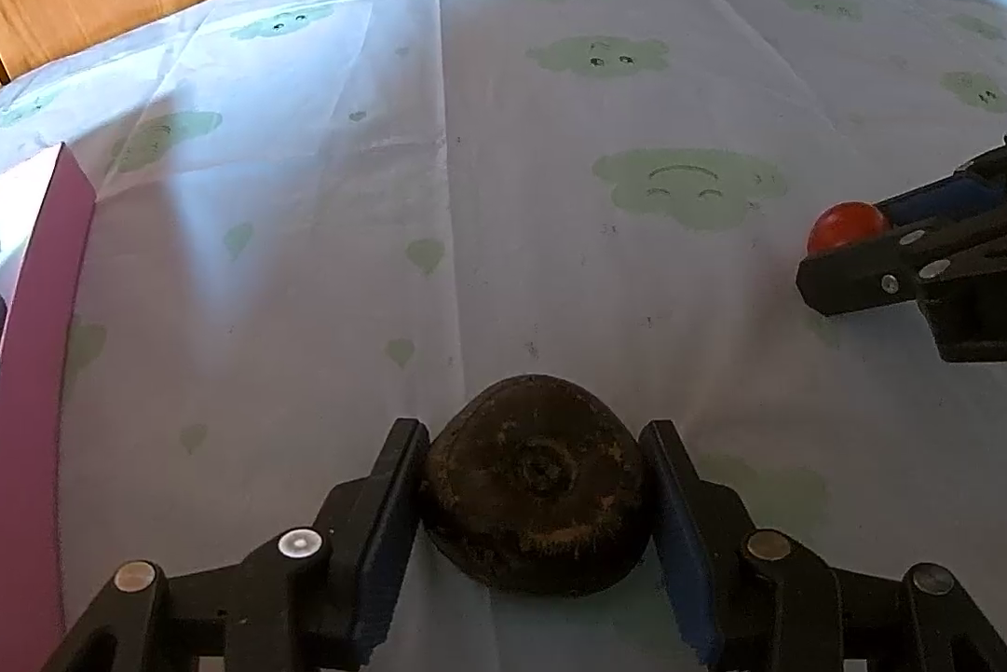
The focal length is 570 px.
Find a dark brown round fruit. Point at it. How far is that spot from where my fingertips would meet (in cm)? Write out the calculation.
Where the fingertips would meet: at (530, 432), depth ≈ 13.1 cm
Dark brown round fruit: at (533, 486), depth ≈ 9.5 cm
Forward = object depth - fingertip depth = 9.5 - 13.1 = -3.6 cm
Right of the fingertips ≈ 0.1 cm
Down from the fingertips ≈ 0.0 cm
Distance = sqrt(forward^2 + right^2 + down^2) = sqrt((-3.6)^2 + 0.1^2 + 0.0^2) = 3.6 cm
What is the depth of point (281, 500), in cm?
11.5
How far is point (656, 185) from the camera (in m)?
0.188
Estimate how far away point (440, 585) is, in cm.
10.4
